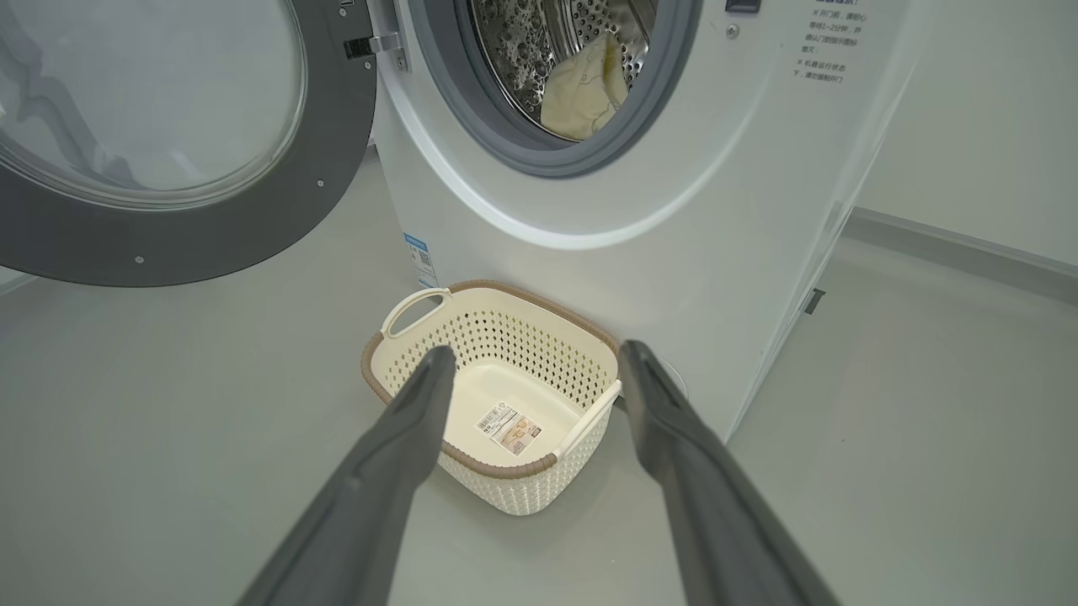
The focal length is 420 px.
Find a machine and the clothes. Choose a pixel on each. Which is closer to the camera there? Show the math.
Machine: at (674, 235), depth ≈ 37.3 cm
Clothes: at (582, 89), depth ≈ 51.2 cm
Comparison: 37.3 < 51.2
Closer to the camera: machine
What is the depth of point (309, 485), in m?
0.508
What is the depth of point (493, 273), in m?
0.598
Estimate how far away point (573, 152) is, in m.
0.416
